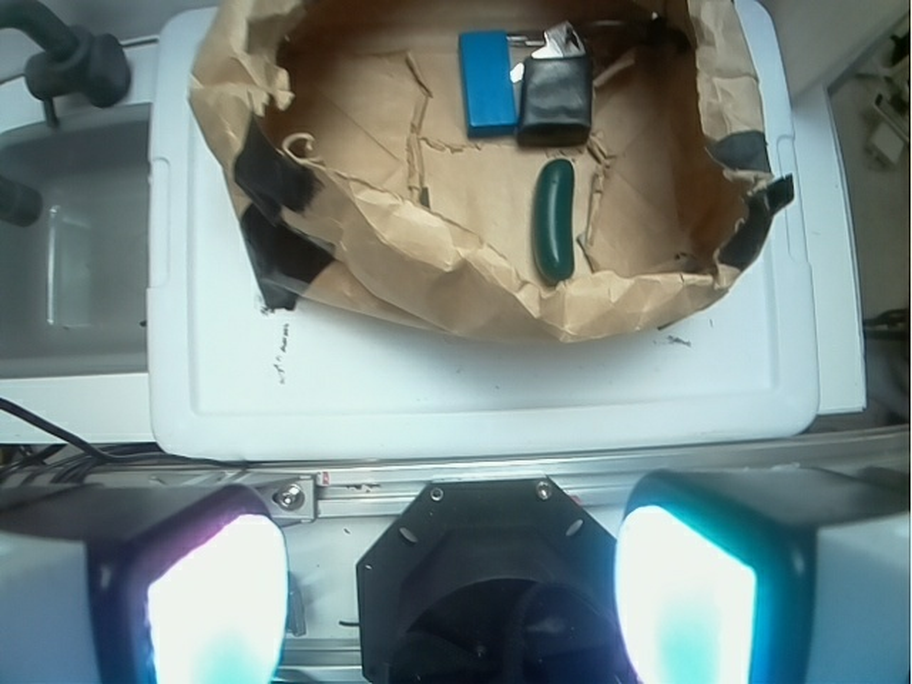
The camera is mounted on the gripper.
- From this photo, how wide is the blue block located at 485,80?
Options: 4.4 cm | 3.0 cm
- 3.0 cm
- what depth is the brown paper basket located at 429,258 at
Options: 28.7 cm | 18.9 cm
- 18.9 cm
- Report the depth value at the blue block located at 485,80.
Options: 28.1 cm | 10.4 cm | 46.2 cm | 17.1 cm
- 28.1 cm
